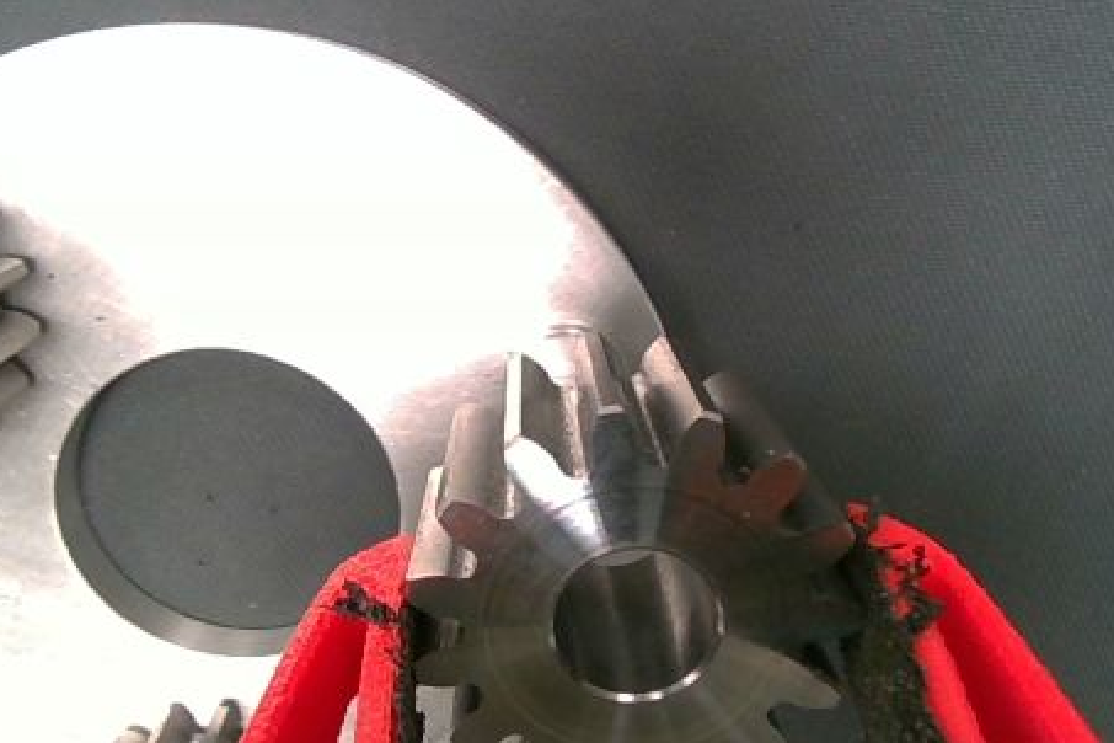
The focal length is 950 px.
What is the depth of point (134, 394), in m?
0.138
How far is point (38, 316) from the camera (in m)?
0.127
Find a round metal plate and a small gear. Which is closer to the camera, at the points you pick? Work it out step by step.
Round metal plate: pixel (207, 188), depth: about 12.3 cm
Small gear: pixel (628, 547), depth: about 8.2 cm
Comparison: 8.2 < 12.3
Closer to the camera: small gear
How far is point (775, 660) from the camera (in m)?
0.086
